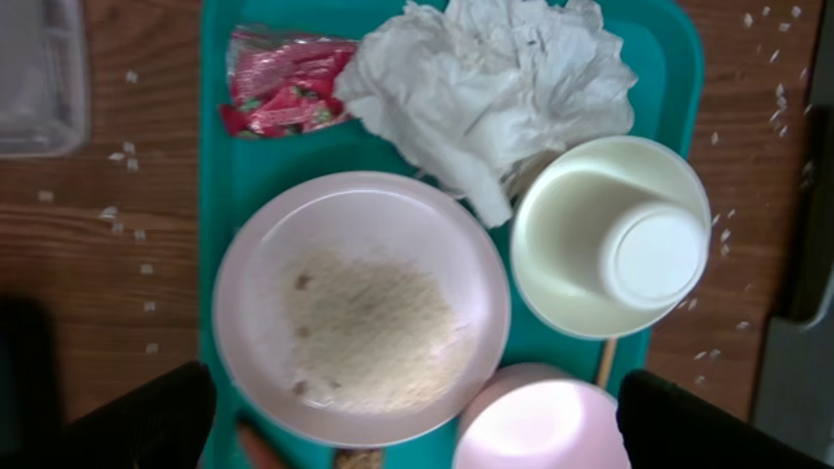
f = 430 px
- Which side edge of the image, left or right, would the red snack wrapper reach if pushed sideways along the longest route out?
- Right
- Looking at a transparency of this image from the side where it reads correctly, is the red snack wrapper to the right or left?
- Left
